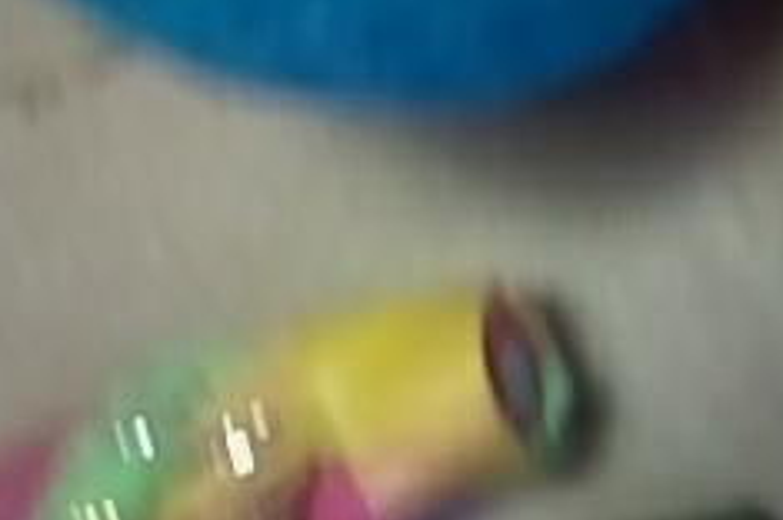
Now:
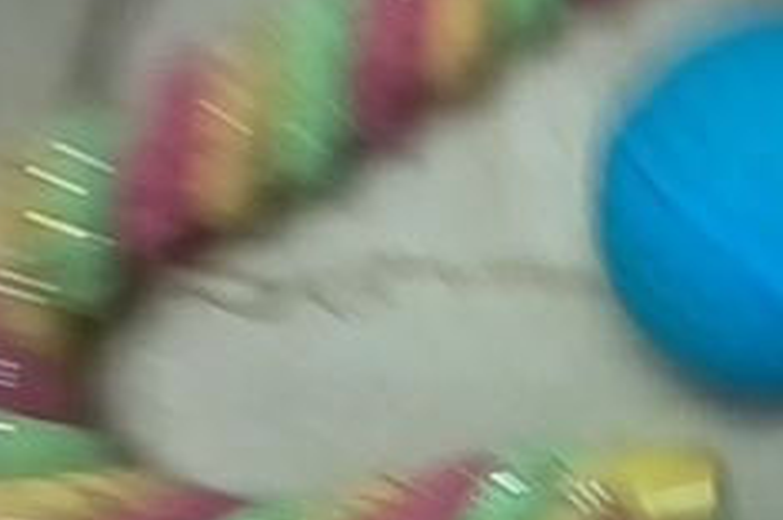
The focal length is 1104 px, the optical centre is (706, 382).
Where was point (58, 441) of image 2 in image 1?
out of view
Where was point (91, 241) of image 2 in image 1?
out of view
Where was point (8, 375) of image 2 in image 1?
out of view
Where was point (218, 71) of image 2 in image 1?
out of view
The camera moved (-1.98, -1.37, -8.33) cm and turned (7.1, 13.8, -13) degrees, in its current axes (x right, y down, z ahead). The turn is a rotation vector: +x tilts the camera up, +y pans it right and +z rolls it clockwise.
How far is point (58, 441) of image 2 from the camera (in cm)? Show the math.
Same point in image 1: out of view, so can't triangulate
Depth ≈ 11.9 cm
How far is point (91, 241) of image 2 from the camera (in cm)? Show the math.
Same point in image 1: out of view, so can't triangulate
Depth ≈ 11.8 cm
